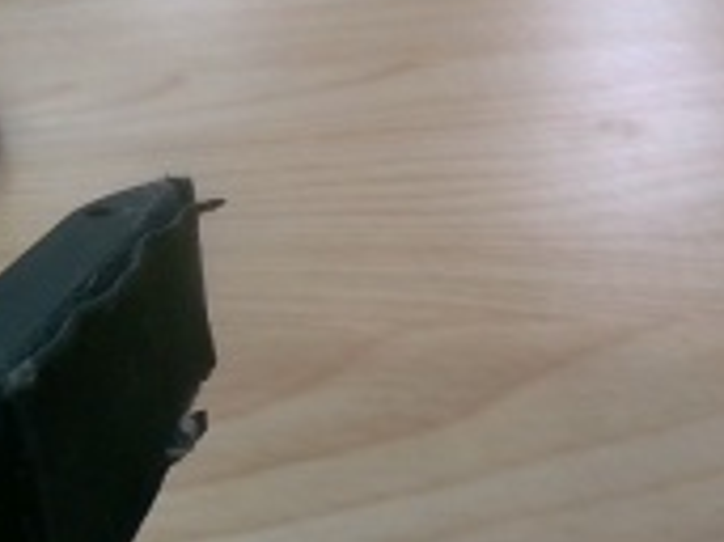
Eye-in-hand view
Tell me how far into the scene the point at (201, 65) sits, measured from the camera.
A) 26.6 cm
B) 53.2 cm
A) 26.6 cm
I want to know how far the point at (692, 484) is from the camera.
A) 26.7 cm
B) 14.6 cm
B) 14.6 cm
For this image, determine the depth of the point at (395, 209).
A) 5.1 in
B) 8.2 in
B) 8.2 in
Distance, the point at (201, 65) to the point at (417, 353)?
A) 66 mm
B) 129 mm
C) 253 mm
B) 129 mm
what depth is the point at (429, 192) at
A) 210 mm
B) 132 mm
A) 210 mm
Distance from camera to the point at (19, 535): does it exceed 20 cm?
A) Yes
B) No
B) No
